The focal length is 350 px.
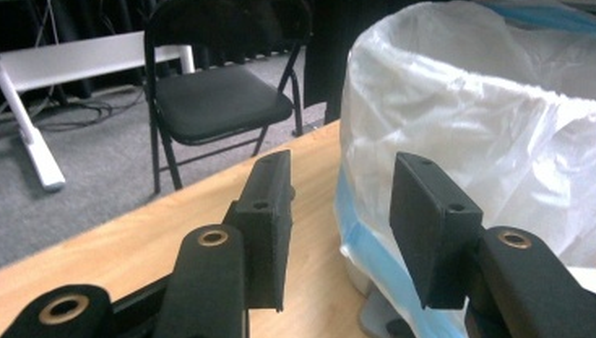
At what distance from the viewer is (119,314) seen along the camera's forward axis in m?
0.06

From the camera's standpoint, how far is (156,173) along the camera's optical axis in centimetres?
119.6

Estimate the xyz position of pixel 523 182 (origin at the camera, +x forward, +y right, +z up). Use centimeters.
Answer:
(17.3, 11.4, -0.7)

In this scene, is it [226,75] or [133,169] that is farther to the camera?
[133,169]

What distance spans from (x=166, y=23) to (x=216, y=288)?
748 mm

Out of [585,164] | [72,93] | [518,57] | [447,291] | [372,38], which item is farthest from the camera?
[72,93]

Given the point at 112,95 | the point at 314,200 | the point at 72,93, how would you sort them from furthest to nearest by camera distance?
the point at 112,95
the point at 72,93
the point at 314,200

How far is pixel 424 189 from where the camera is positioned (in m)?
0.08

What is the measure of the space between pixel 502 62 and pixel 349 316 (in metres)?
0.26

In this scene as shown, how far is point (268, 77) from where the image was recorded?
2023 millimetres

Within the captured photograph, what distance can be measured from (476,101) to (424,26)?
15.5 cm

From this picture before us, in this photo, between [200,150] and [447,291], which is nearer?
[447,291]

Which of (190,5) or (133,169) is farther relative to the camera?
(133,169)

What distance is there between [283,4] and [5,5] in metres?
1.27

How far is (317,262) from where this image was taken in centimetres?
37.7

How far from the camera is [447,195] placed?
0.08m

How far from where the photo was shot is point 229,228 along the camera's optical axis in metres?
0.08

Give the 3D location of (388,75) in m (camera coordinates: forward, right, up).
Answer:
(0.200, 0.052, 0.053)

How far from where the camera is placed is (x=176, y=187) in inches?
37.85

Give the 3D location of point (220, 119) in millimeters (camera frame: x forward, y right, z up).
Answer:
(913, -200, 127)

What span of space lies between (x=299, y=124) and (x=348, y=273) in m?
0.79

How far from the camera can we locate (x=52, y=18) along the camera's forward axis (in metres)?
1.47

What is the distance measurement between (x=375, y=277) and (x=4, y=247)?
4.242 feet
